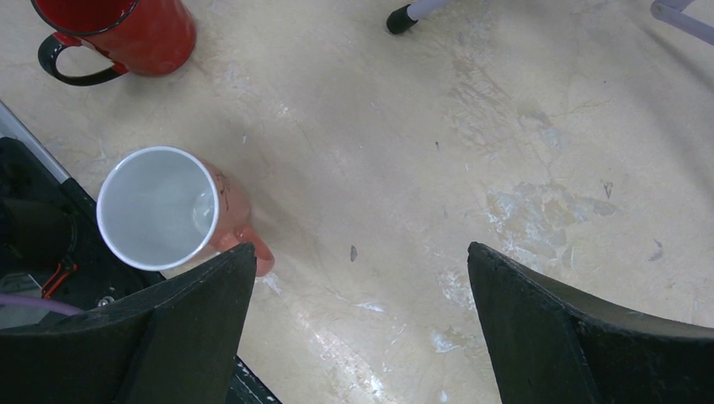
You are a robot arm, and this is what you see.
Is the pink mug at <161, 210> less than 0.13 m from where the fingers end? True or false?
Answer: False
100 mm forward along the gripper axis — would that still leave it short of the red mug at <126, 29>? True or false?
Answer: True
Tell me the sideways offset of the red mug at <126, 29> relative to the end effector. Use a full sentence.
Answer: Relative to the jaws, the side-to-side position of the red mug at <126, 29> is 7 in to the left.
